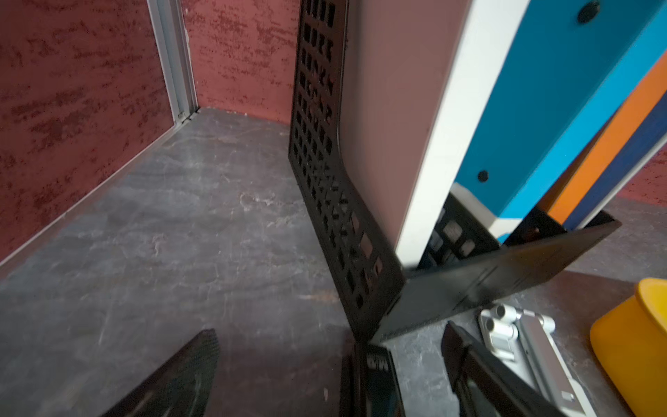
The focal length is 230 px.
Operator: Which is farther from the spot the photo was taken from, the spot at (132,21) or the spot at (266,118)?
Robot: The spot at (266,118), I'd say.
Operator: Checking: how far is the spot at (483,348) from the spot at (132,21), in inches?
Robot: ~18.6 inches
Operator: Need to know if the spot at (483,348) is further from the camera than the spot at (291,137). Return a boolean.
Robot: False
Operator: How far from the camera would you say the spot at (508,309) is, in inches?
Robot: Around 7.9 inches.
